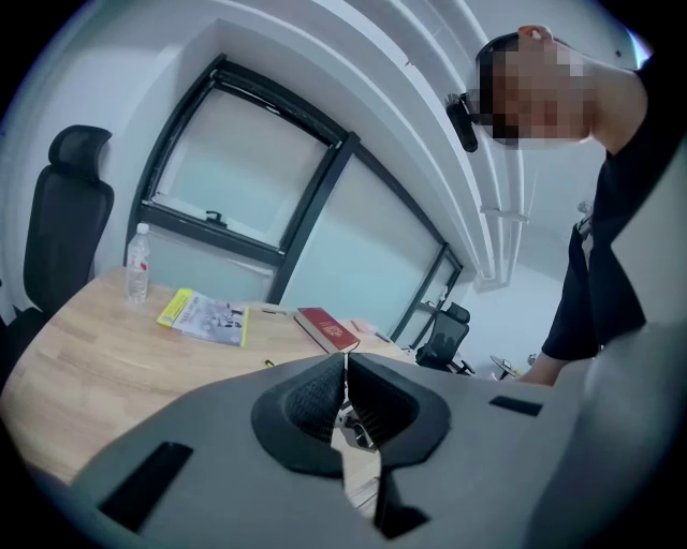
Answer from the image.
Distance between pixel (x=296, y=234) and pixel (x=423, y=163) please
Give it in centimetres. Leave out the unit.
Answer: 94.3
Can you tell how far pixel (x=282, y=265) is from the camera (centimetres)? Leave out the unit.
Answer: 95.4
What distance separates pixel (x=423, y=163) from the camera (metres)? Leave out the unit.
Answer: 0.885
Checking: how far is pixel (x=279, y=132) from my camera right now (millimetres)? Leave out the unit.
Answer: 701
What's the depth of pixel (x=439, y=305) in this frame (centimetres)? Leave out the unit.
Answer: 257.9
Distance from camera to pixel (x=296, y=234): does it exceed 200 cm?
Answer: no
